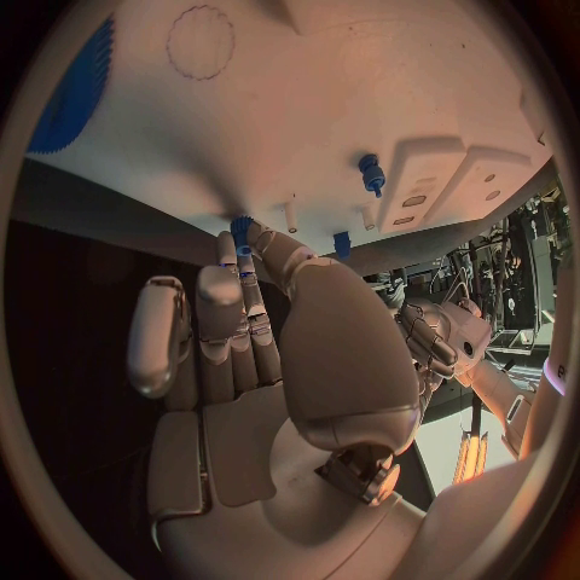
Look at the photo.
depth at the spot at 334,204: 13.2 centimeters
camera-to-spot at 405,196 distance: 10.6 centimeters
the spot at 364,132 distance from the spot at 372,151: 1.6 centimeters
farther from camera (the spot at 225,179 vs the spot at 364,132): the spot at 225,179
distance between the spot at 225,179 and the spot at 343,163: 7.4 centimeters
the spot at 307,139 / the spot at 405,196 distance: 9.6 centimeters
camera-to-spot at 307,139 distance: 7.1 centimeters
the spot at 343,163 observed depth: 8.8 centimeters
